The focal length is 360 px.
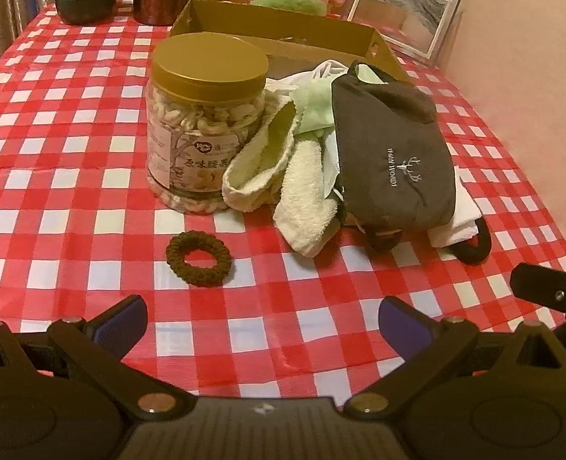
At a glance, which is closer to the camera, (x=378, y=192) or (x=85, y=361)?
(x=85, y=361)

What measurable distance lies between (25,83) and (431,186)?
53.0 centimetres

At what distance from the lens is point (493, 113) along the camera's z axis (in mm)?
562

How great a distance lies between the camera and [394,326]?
0.12 m

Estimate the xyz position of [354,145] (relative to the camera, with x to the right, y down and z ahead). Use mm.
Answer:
(58, -67, 283)

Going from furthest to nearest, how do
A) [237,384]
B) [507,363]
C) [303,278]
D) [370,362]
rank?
[303,278] → [370,362] → [237,384] → [507,363]

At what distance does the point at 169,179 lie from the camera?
299 millimetres

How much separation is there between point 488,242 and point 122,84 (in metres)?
0.50

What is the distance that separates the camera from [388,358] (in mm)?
272

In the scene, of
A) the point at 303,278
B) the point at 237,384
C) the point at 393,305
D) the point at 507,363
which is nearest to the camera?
the point at 507,363

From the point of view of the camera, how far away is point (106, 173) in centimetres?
33.2

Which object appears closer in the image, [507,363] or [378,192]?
[507,363]

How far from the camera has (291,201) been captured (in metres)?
0.29

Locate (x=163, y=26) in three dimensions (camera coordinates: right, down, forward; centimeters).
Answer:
(-21.6, -37.3, 56.6)

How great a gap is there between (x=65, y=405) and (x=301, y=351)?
22.6cm

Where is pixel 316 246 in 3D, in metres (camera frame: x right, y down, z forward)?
(0.027, 0.013, 0.290)

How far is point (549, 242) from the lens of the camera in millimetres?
409

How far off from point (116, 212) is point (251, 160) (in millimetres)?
134

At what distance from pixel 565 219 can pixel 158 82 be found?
562 mm

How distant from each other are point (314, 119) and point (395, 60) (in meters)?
0.29

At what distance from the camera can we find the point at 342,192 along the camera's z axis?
30.2 centimetres

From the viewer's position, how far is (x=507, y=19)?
479 mm

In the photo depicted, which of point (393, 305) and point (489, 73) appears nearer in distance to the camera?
point (393, 305)
